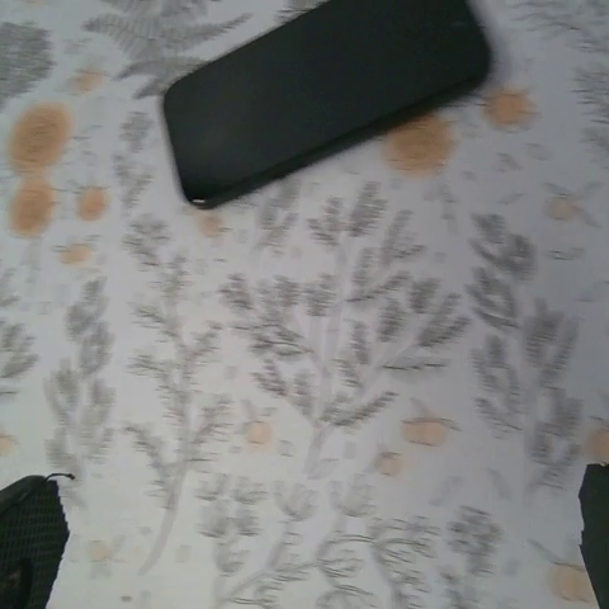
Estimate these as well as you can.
the black phone up/down from approach axis (gripper frame): 6.8 cm up
the black phone depth along approach from the jaw tips: 18.8 cm
left/right shift for the black phone: 1.7 cm to the right
